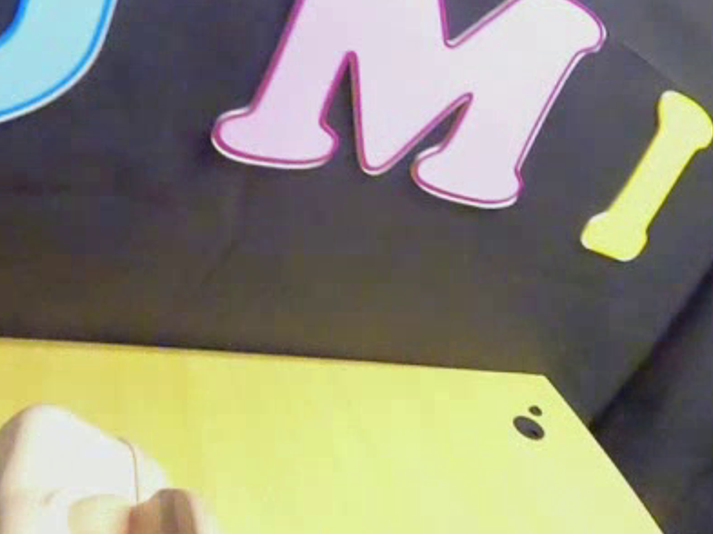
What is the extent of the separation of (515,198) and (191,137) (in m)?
0.36

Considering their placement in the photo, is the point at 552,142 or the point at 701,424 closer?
the point at 552,142

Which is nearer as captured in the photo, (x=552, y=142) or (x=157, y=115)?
(x=157, y=115)

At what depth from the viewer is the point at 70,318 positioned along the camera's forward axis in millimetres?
601

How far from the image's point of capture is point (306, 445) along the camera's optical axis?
2.060 feet

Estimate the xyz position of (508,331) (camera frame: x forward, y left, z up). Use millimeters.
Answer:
(833, -224, -98)

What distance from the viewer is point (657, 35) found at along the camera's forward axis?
1.921 ft

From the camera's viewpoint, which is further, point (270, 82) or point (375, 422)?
point (375, 422)

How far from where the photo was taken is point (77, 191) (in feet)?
1.64

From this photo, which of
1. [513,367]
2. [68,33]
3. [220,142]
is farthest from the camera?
[513,367]

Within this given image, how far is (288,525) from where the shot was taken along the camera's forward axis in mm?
512

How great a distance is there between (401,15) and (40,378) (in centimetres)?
57.7

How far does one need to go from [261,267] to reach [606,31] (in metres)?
0.49

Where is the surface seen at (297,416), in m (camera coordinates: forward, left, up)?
(0.667, 0.068, -0.202)

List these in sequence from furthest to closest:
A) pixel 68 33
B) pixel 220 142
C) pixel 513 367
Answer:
pixel 513 367
pixel 220 142
pixel 68 33

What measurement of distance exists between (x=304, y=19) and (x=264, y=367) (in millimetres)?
488

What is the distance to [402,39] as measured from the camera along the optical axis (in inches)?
19.13

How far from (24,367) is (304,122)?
17.62 inches

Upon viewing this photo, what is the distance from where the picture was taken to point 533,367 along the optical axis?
92.1 cm

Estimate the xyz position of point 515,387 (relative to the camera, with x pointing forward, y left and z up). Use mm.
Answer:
(904, -263, -209)

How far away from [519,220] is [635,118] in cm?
21.6

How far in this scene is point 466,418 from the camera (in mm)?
787

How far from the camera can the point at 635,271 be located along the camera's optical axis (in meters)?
0.81
